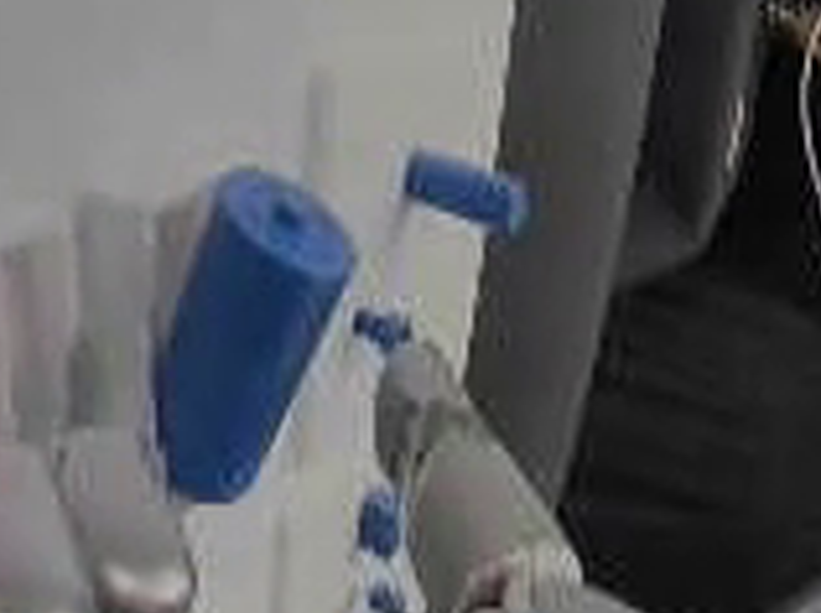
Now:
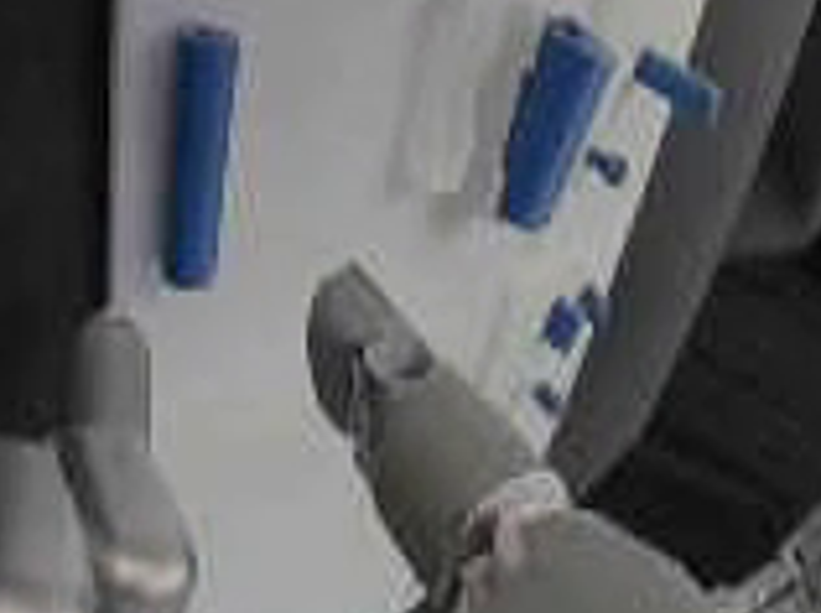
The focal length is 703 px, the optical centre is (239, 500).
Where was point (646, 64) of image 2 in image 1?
[423, 182]
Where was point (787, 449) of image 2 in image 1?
[718, 457]
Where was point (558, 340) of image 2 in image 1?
[376, 543]
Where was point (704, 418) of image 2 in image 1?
[628, 454]
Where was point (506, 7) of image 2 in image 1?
[119, 227]
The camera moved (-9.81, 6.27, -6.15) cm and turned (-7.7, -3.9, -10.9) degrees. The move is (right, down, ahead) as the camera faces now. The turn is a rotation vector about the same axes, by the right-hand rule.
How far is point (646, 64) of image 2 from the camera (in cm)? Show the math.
Match in image 1: (423, 182)
Lens distortion: too large to triangulate
Estimated depth ≈ 27.4 cm
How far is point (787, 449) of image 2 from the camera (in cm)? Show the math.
Match in image 1: (718, 457)
Lens distortion: too large to triangulate
Estimated depth ≈ 153.3 cm
